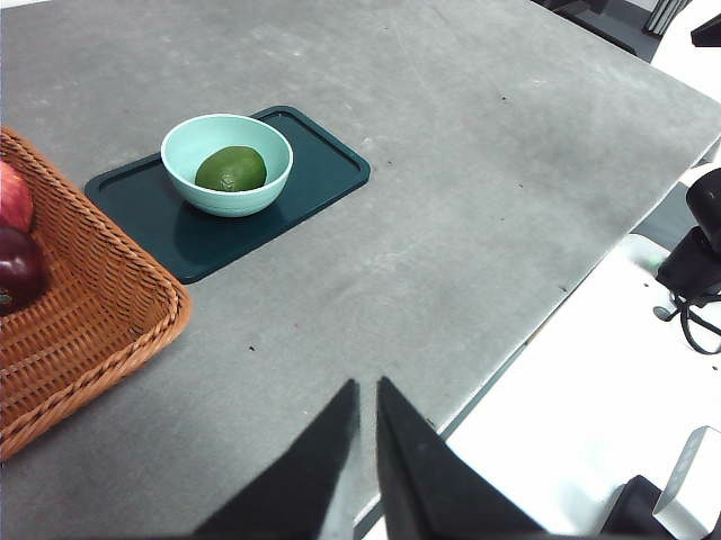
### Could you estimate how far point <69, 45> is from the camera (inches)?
Close to 25.7 in.

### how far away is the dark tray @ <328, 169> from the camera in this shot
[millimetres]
I'd say 581 mm.

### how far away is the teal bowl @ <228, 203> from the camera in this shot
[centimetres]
Roughly 47.0 cm from the viewpoint.

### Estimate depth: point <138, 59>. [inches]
Close to 26.0 in.

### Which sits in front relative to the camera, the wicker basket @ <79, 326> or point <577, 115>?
Closer: the wicker basket @ <79, 326>

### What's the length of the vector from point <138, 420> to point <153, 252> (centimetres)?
Roughly 15.8 cm in a straight line.

